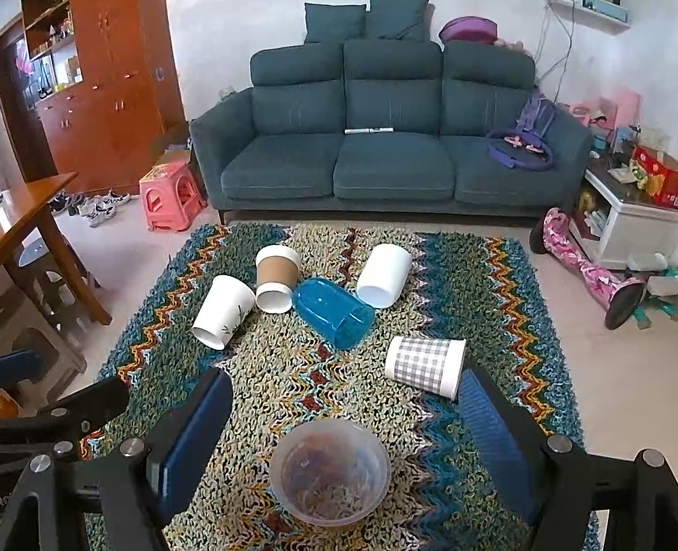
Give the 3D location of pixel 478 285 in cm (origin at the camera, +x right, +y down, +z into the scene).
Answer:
(22.1, 1.6, 53.6)

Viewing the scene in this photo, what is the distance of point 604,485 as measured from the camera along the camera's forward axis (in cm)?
5.7

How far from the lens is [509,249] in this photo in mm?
607

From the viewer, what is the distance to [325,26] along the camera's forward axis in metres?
1.753

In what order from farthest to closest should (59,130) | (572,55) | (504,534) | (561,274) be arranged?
(59,130)
(572,55)
(561,274)
(504,534)

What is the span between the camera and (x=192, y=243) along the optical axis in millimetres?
673

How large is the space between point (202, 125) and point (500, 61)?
5.488ft

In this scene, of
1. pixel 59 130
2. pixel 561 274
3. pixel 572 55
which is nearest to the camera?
pixel 561 274

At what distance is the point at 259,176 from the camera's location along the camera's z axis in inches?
65.15

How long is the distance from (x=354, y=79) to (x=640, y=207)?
1.670m

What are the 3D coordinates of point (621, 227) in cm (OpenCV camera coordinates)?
(130.4, -22.4, 126.1)

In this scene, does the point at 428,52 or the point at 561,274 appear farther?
the point at 428,52

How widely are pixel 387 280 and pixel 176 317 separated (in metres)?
0.326

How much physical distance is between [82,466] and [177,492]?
29 mm

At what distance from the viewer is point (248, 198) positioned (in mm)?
1717

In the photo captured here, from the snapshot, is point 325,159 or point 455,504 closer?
point 455,504

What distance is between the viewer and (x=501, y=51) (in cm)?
160.9

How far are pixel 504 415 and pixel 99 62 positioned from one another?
9.447ft

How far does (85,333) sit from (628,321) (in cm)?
251.1

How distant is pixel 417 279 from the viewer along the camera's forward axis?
0.555 meters

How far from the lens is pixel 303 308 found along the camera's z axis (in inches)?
18.50

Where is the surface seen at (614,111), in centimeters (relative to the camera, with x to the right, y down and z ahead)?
(179.5, -107.9, 163.6)

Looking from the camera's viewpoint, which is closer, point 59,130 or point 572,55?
point 572,55
